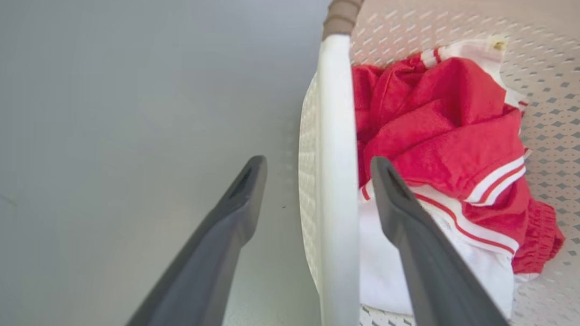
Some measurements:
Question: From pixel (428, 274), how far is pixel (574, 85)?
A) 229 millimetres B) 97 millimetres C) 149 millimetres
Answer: A)

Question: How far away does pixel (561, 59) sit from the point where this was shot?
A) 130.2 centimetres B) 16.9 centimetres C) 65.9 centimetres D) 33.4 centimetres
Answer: B)

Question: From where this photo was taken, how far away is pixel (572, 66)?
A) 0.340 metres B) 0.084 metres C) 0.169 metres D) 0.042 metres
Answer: C)

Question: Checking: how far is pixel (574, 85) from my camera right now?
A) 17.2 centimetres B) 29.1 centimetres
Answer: A)

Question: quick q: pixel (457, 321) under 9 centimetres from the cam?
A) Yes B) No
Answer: A)

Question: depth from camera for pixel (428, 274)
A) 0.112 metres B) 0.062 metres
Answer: B)

